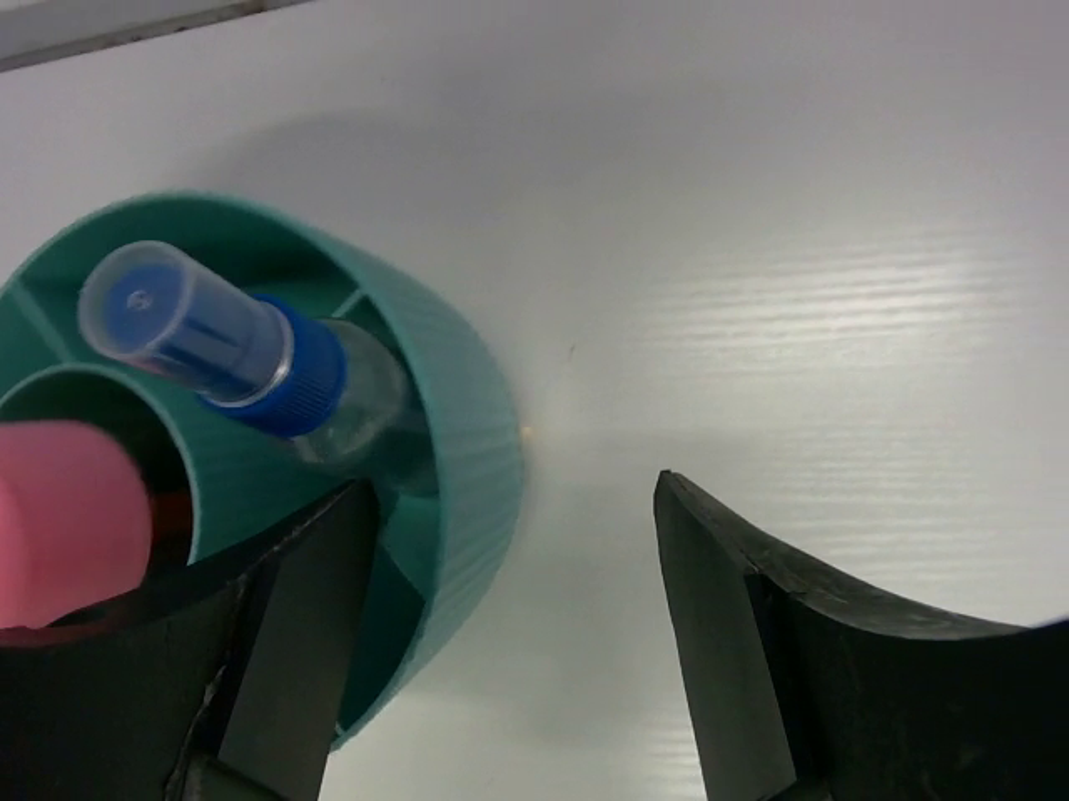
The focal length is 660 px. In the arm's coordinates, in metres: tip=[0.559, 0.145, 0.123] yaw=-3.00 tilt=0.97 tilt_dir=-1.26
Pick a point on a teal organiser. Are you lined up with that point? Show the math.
Teal organiser: at (261, 246)
Going straight down, the gripper lands at: (582, 477)
Error right in the image ≈ -0.082 m
Error up in the image ≈ 0.070 m
Image right, in the arm's axes = (cos(yaw), sin(yaw)) = (cos(-3.00), sin(-3.00)) = (-0.990, -0.141)
Image up, in the arm's axes = (-sin(yaw), cos(yaw)) = (0.141, -0.990)
Move = error right × image right + error up × image up = -0.082 × (-0.990, -0.141) + 0.070 × (0.141, -0.990) = (0.091, -0.058) m
Goal = tip + move = (0.559, 0.145) + (0.091, -0.058) = (0.650, 0.087) m
Length of the move = √(0.091² + (-0.058)²) = 0.108 m
Lined up (within 0.02 m)? 0.108 ≥ 0.02, so no
